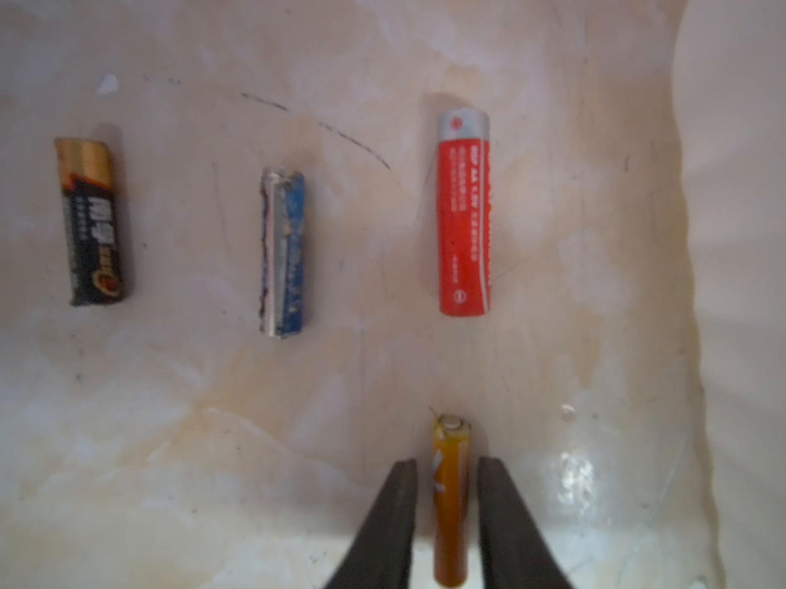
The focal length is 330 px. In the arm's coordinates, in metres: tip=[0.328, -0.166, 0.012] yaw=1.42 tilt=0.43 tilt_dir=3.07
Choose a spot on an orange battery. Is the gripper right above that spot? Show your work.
Orange battery: pixel (450, 500)
Where the gripper would land: (442, 477)
Error right in the image: about 0.002 m
Error up in the image: about -0.005 m
Image right, in the arm's axes = (cos(yaw), sin(yaw)) = (cos(1.42), sin(1.42)) = (0.150, 0.989)
Image up, in the arm's axes = (-sin(yaw), cos(yaw)) = (-0.989, 0.150)
Move = error right * image right + error up * image up = 0.002 * (0.150, 0.989) + (-0.005) * (-0.989, 0.150) = (0.005, 0.001) m
New position = tip + move = (0.328, -0.166) + (0.005, 0.001) = (0.333, -0.165) m
Distance to move = sqrt(0.005^2 + 0.001^2) = 0.005 m
Lined up (within 0.02 m)? 0.005 < 0.02, so yes
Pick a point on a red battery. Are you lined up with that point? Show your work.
Red battery: pixel (463, 217)
Where the gripper would land: (442, 477)
Error right in the image: about 0.006 m
Error up in the image: about 0.068 m
Image right, in the arm's axes = (cos(yaw), sin(yaw)) = (cos(1.42), sin(1.42)) = (0.150, 0.989)
Image up, in the arm's axes = (-sin(yaw), cos(yaw)) = (-0.989, 0.150)
Move = error right * image right + error up * image up = 0.006 * (0.150, 0.989) + 0.068 * (-0.989, 0.150) = (-0.066, 0.016) m
New position = tip + move = (0.328, -0.166) + (-0.066, 0.016) = (0.262, -0.150) m
Distance to move = sqrt((-0.066)^2 + 0.016^2) = 0.068 m
Lined up (within 0.02 m)? 0.068 >= 0.02, so no
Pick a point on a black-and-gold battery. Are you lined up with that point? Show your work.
Black-and-gold battery: pixel (91, 223)
Where the gripper would land: (442, 477)
Error right in the image: about -0.096 m
Error up in the image: about 0.068 m
Image right, in the arm's axes = (cos(yaw), sin(yaw)) = (cos(1.42), sin(1.42)) = (0.150, 0.989)
Image up, in the arm's axes = (-sin(yaw), cos(yaw)) = (-0.989, 0.150)
Move = error right * image right + error up * image up = -0.096 * (0.150, 0.989) + 0.068 * (-0.989, 0.150) = (-0.082, -0.085) m
New position = tip + move = (0.328, -0.166) + (-0.082, -0.085) = (0.246, -0.251) m
Distance to move = sqrt((-0.082)^2 + (-0.085)^2) = 0.118 m
Lined up (within 0.02 m)? 0.118 >= 0.02, so no
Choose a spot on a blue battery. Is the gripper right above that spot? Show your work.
Blue battery: pixel (283, 254)
Where the gripper would land: (442, 477)
Error right in the image: about -0.041 m
Error up in the image: about 0.059 m
Image right, in the arm's axes = (cos(yaw), sin(yaw)) = (cos(1.42), sin(1.42)) = (0.150, 0.989)
Image up, in the arm's axes = (-sin(yaw), cos(yaw)) = (-0.989, 0.150)
Move = error right * image right + error up * image up = -0.041 * (0.150, 0.989) + 0.059 * (-0.989, 0.150) = (-0.065, -0.032) m
New position = tip + move = (0.328, -0.166) + (-0.065, -0.032) = (0.263, -0.198) m
Distance to move = sqrt((-0.065)^2 + (-0.032)^2) = 0.072 m
Lined up (within 0.02 m)? 0.072 >= 0.02, so no
